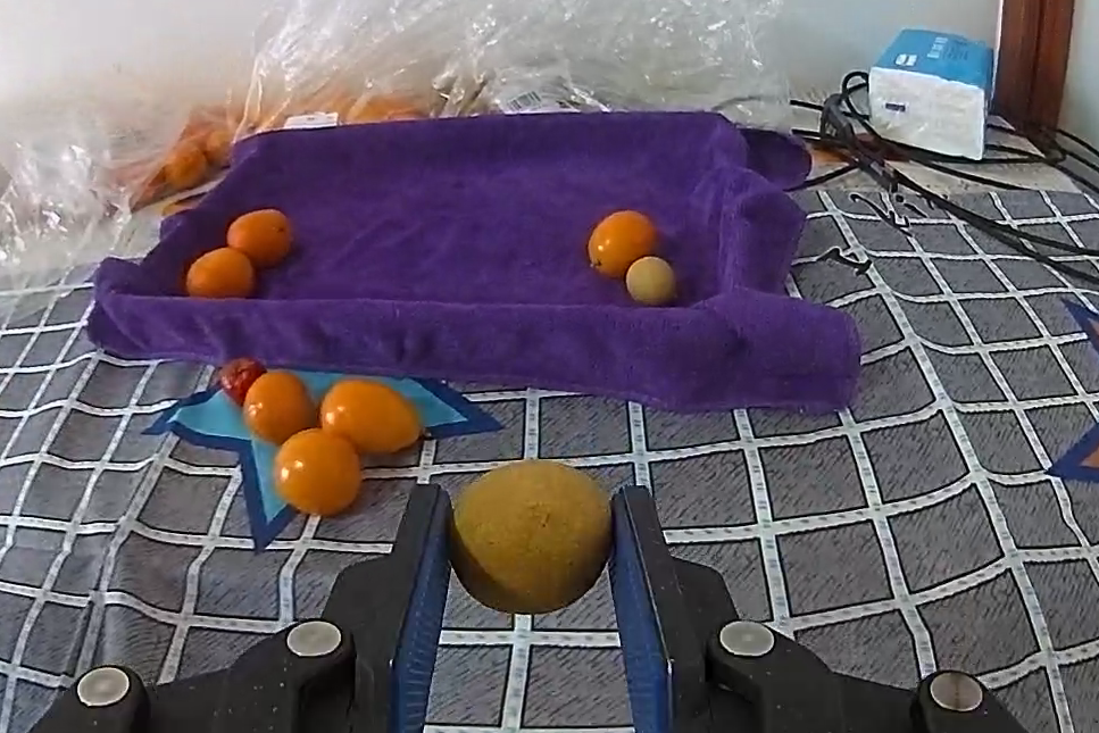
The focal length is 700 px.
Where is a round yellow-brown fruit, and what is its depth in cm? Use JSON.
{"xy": [531, 531], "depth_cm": 10.1}
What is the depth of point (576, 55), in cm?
48.9
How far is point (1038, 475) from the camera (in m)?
0.214
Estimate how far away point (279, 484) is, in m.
0.253
